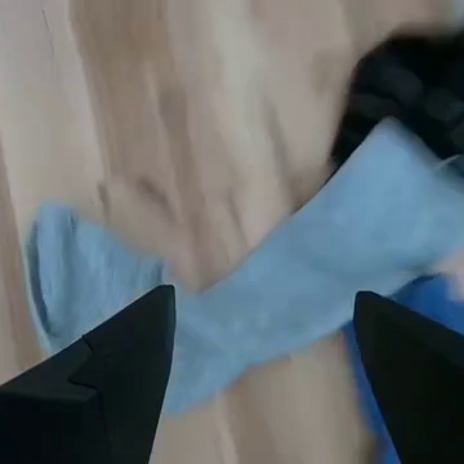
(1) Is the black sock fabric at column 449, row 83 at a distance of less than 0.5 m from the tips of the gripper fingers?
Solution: Yes
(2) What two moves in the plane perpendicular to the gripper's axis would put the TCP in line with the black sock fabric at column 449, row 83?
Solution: 0.127 m right, 0.054 m up
